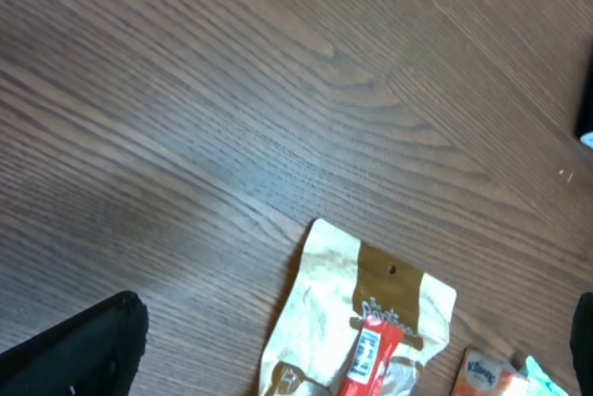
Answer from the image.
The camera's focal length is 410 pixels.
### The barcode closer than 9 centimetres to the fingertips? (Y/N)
N.

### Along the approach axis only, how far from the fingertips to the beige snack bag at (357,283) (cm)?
15.1 centimetres.

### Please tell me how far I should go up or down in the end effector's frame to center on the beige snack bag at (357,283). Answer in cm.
Down: 12.5 centimetres.

